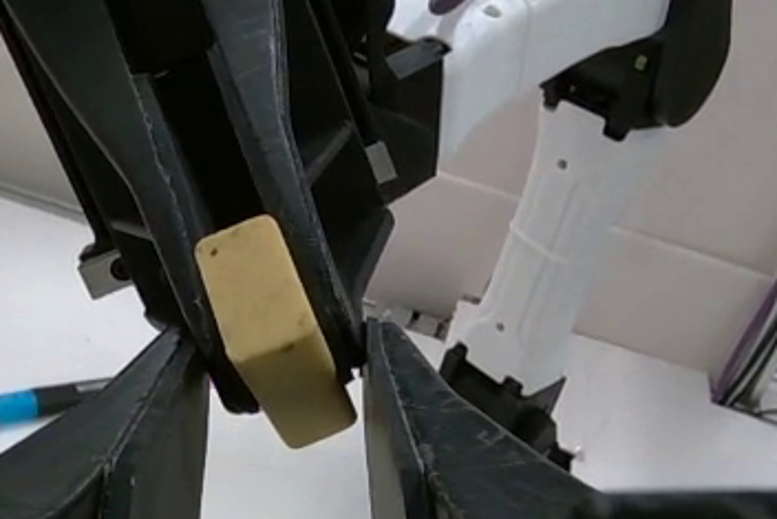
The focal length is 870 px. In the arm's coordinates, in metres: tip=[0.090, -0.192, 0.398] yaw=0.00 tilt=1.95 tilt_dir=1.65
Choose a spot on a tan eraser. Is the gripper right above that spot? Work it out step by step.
Tan eraser: pixel (268, 327)
Going straight down, the gripper lands at: (288, 336)
Gap right in the picture ≈ -0.005 m
Gap up in the picture ≈ -0.026 m
Picture right, in the arm's axes = (cos(yaw), sin(yaw)) = (cos(0.00), sin(0.00)) = (1.000, 0.000)
Picture up, in the arm's axes = (-sin(yaw), cos(yaw)) = (0.000, 1.000)
Move = gap right * picture right + gap up * picture up = -0.005 * (1.000, 0.000) + (-0.026) * (0.000, 1.000) = (-0.005, -0.026) m
Goal = tip + move = (0.090, -0.192) + (-0.005, -0.026) = (0.085, -0.218) m
Distance to move = sqrt((-0.005)^2 + (-0.026)^2) = 0.026 m
Lined up (within 0.02 m)? 0.026 >= 0.02, so no
